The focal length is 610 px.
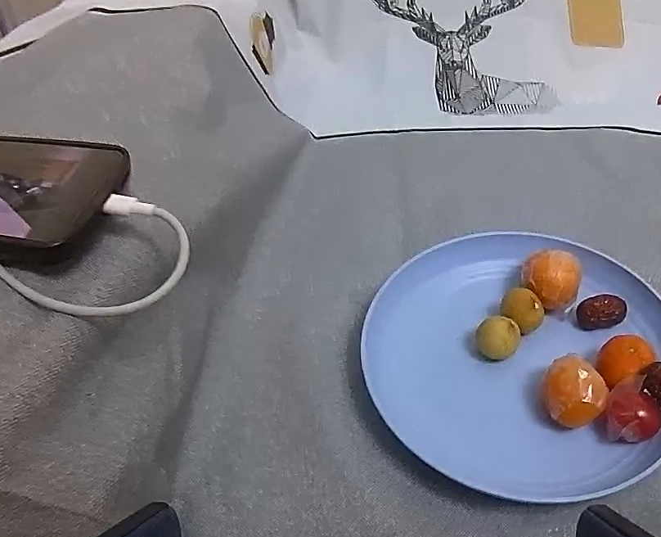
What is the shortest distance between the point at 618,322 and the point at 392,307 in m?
0.147

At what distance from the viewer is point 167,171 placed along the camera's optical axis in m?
0.322

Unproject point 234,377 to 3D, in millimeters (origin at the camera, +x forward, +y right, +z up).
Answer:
(355, -58, -64)

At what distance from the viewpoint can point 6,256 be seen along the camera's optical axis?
0.234 m

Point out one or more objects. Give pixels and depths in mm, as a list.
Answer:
- bed [153, 389]: 269 mm
- blue plate [423, 406]: 330 mm

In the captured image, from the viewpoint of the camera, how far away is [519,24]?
589 mm

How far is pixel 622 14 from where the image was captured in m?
0.565

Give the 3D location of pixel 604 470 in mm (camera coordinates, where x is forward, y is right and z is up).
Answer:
(288, 146, -105)

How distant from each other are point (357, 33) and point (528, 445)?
0.472 m

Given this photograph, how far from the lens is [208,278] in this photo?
353 millimetres

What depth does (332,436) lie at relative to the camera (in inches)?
12.59

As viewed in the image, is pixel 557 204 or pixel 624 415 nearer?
pixel 624 415

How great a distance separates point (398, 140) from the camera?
0.548 m

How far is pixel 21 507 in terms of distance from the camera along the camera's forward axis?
175 mm

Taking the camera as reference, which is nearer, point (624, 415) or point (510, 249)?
point (624, 415)

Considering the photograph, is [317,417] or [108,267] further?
[317,417]

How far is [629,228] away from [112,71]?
0.392 m

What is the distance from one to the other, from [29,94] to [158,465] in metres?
0.239
